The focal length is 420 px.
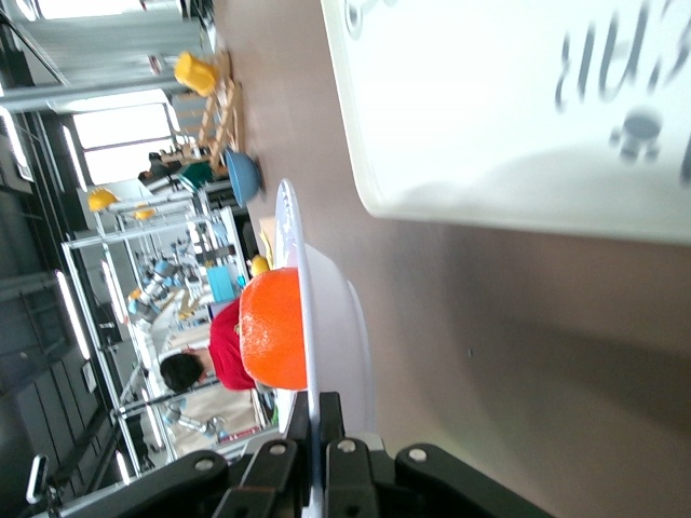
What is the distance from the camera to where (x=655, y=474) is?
196mm

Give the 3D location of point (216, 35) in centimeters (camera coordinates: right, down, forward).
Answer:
(-32.8, -56.4, 103.5)

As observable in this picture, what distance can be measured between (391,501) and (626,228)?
141 mm

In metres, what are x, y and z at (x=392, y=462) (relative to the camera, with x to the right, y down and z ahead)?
(0.012, 0.056, 0.116)

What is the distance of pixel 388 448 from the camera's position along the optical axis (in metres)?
0.583

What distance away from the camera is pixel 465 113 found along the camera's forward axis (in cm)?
25.2

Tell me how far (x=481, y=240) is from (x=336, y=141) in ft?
0.833

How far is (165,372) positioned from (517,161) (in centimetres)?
207.1

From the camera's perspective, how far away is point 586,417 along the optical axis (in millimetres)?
226

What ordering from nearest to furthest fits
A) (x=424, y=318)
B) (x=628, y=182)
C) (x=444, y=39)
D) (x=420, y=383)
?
(x=628, y=182)
(x=444, y=39)
(x=424, y=318)
(x=420, y=383)

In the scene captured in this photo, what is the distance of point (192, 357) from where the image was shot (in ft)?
6.676

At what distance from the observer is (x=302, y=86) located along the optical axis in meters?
0.534

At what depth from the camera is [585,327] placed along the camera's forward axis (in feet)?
0.697

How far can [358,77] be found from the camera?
0.371 metres

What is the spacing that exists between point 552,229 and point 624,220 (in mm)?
34

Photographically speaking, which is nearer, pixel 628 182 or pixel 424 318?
pixel 628 182

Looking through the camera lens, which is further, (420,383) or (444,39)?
(420,383)
